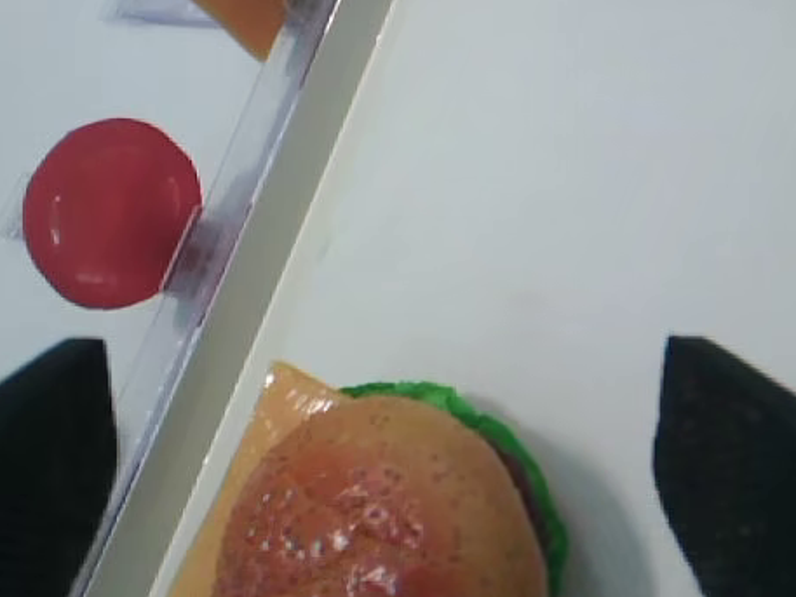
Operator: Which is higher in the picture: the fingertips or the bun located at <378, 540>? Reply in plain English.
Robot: In the picture, the fingertips appear higher than the bun located at <378, 540>.
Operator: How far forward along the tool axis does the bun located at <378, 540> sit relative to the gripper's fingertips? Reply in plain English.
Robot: Estimated 0.050 m.
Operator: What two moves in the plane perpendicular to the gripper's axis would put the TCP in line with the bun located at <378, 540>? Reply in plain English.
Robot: The move is 0.001 m left and 0.073 m down.
